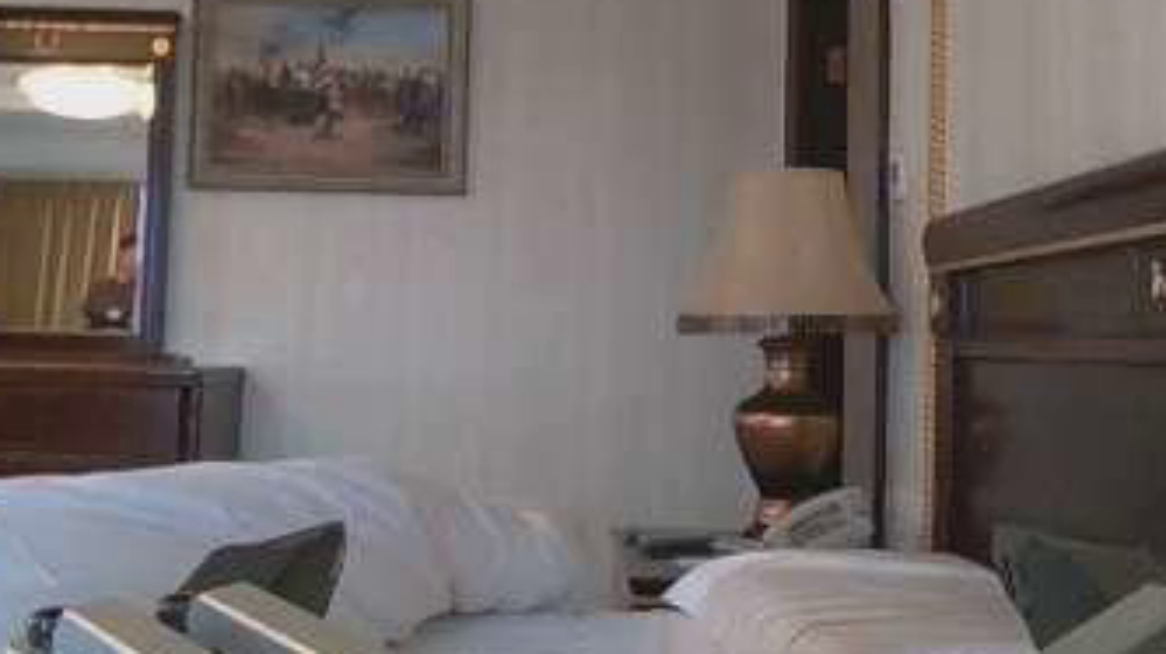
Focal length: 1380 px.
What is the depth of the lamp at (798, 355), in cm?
256.5
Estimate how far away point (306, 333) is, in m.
3.71
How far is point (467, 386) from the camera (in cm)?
371.4
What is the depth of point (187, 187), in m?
3.72
